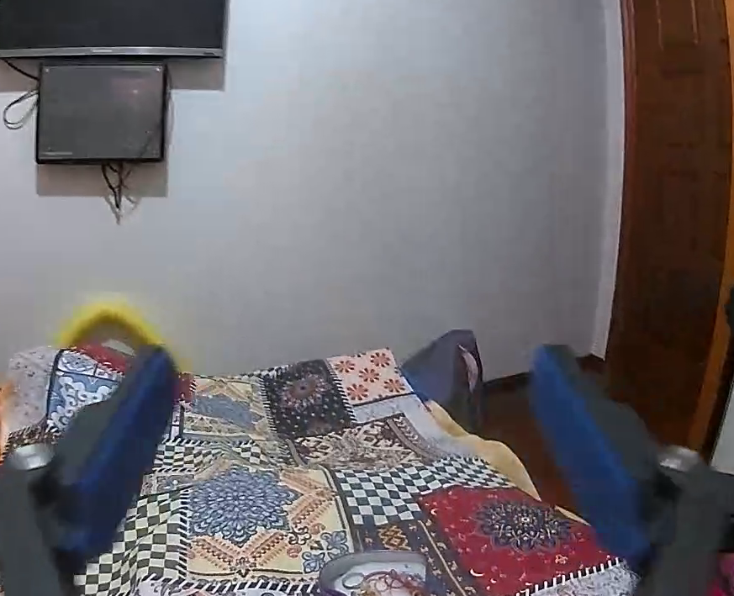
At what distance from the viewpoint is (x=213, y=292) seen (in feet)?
5.218

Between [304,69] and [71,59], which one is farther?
[304,69]

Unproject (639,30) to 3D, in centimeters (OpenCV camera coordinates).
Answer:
(122.9, -113.0, 183.2)

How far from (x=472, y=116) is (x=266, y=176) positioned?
31.45 inches

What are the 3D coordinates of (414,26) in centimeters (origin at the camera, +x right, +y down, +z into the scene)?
(17.1, -94.0, 162.1)

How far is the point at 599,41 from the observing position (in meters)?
1.978

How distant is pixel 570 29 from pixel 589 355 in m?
1.543

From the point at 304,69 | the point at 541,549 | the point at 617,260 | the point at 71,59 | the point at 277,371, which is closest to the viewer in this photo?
the point at 541,549

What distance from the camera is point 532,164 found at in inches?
77.16

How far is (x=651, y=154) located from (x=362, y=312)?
4.571 ft

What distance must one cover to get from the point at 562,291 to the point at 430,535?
1.882 m

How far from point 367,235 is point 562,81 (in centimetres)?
108.7

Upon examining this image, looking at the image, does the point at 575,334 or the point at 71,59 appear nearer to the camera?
the point at 71,59

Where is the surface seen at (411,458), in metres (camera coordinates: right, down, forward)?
(0.068, 0.249, 0.771)

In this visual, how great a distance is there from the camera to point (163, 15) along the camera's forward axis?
1.246 m

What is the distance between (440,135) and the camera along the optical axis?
1.766m

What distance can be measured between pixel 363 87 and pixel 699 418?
4.779ft

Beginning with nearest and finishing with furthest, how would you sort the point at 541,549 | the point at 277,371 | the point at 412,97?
the point at 541,549 < the point at 277,371 < the point at 412,97

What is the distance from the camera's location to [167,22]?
4.127 ft

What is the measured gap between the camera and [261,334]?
1686mm

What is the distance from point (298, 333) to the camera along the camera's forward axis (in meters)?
1.738

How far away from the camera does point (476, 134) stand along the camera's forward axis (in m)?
1.824

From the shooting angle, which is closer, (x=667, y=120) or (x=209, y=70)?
(x=209, y=70)
